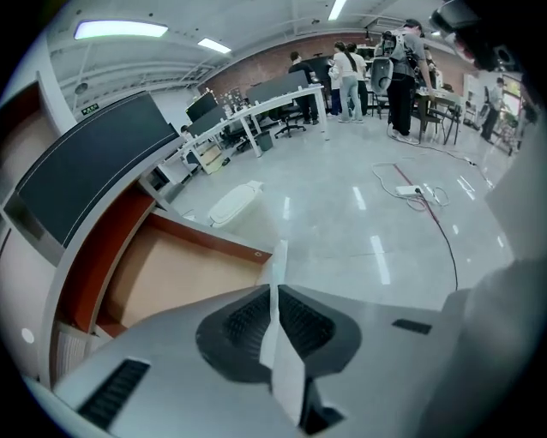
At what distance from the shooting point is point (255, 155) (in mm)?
2372

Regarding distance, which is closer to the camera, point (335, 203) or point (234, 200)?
point (234, 200)

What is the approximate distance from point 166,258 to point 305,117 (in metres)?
3.506

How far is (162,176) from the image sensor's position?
266.3 centimetres

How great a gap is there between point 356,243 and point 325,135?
181.1 centimetres

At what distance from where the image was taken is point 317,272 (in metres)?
0.650

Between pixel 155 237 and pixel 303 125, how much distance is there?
359.3 cm

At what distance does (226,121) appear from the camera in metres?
1.694

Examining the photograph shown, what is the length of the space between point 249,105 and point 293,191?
5.061 feet

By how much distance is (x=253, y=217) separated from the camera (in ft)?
1.925

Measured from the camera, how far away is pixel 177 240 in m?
0.182

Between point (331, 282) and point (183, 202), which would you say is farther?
point (183, 202)

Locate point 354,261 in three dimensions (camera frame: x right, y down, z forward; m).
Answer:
(0.433, 0.229, 0.603)

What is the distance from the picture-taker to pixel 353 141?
4.735 ft

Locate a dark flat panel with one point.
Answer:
(93, 171)

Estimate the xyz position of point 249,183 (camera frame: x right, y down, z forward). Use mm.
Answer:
(-128, -196, 677)

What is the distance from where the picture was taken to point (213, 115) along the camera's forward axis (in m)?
1.639

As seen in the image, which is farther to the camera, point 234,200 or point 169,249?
point 234,200
